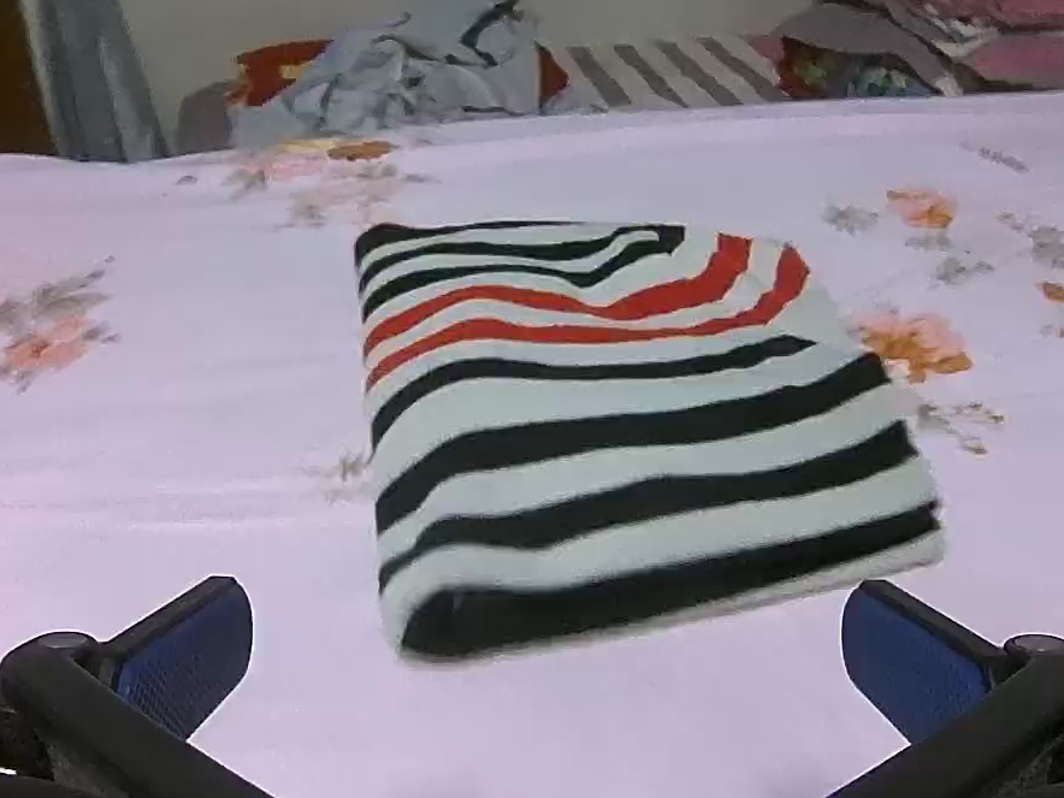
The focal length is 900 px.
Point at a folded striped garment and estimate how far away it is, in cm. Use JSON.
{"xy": [613, 430], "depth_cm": 34.8}
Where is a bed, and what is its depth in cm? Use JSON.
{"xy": [71, 502], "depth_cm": 38.2}
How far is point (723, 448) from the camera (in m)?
0.344
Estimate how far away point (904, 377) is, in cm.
44.6
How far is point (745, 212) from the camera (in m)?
0.604
